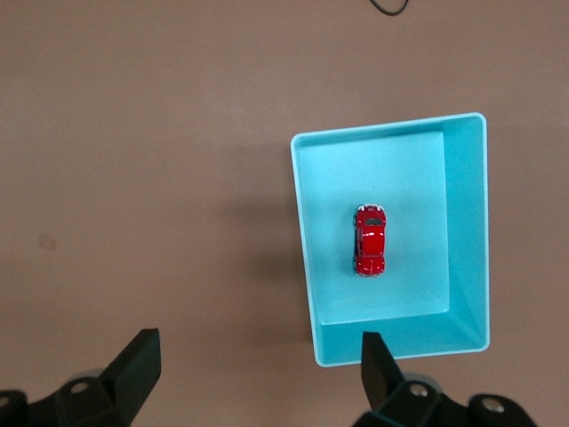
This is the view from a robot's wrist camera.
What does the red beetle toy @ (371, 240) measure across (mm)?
43 millimeters
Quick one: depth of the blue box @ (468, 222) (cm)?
48.1 centimeters
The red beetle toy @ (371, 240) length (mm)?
109 millimeters
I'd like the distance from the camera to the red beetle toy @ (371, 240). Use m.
0.514 meters
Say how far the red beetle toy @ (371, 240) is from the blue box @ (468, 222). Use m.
0.137 meters
